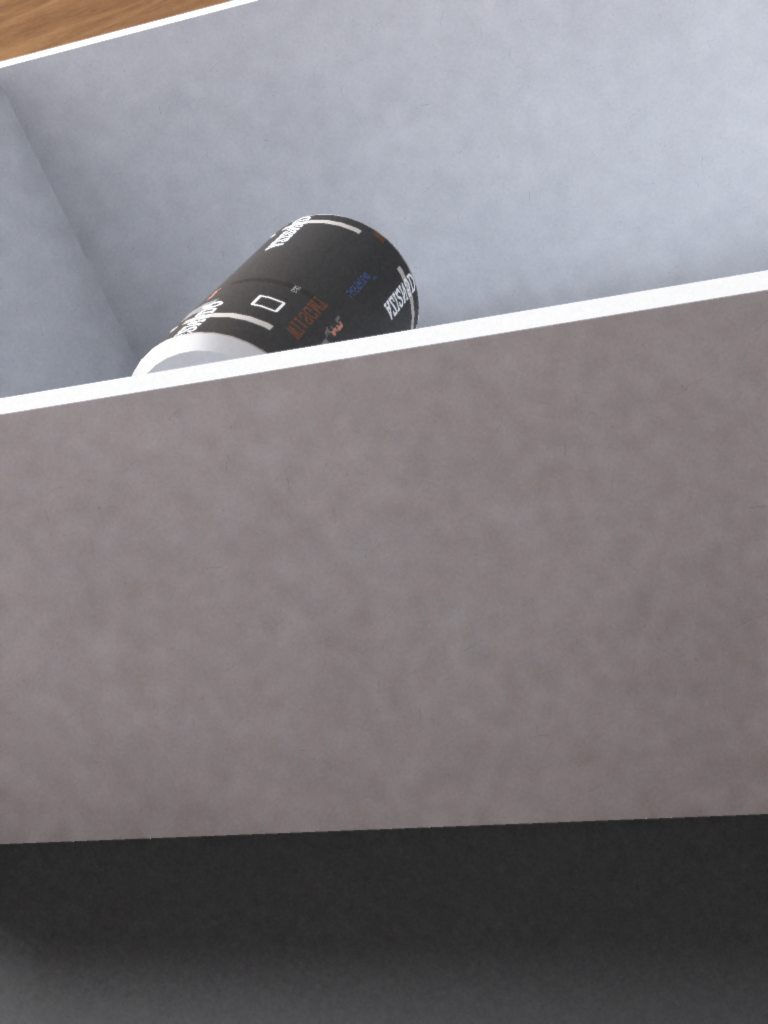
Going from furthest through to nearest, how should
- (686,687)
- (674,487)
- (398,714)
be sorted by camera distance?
(398,714) > (686,687) > (674,487)

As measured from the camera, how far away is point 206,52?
2.112ft

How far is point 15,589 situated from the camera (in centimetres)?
44.4

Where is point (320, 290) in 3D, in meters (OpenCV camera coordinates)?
(-0.021, -0.074, 0.511)

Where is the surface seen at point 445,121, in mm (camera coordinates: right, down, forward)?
(26, -163, 640)

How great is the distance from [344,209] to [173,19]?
108 mm

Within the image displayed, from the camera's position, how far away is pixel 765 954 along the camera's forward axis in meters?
0.400

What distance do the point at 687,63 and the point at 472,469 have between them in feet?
0.967

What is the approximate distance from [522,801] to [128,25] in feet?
8.824

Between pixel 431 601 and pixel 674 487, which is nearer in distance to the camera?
pixel 674 487

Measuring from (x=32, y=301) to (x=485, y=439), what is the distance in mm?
365

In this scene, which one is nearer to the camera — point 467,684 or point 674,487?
point 674,487

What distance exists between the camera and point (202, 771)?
479 millimetres

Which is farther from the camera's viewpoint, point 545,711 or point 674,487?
point 545,711

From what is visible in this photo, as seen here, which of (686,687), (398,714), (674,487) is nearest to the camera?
(674,487)

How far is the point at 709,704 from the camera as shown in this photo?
41.2 centimetres

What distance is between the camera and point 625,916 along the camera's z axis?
423mm

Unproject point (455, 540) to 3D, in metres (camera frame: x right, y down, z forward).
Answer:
(0.018, 0.007, 0.394)

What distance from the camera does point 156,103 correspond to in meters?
0.664

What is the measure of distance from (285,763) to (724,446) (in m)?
0.181

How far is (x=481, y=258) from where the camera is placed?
2.225 ft

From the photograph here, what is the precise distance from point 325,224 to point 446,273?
0.142m

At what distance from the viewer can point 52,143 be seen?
2.260ft
